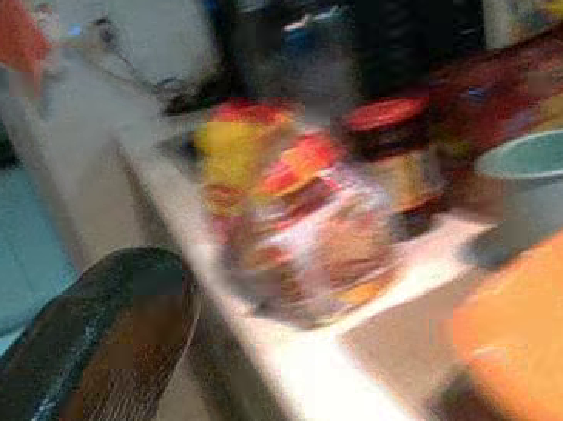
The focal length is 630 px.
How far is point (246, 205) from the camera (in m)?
0.42
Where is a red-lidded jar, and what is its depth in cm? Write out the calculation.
Location: (389, 128)
Opposite edges: (382, 100), (425, 230)
Apparent size = sqrt((425 - 382)**2 + (230 - 100)**2) = 137 px
True size ~ 11.2 cm
Depth = focal length * true size / apparent size = 630 * 11.2 / 137 = 51.5 cm
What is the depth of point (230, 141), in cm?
46.3
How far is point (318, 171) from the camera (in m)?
0.41
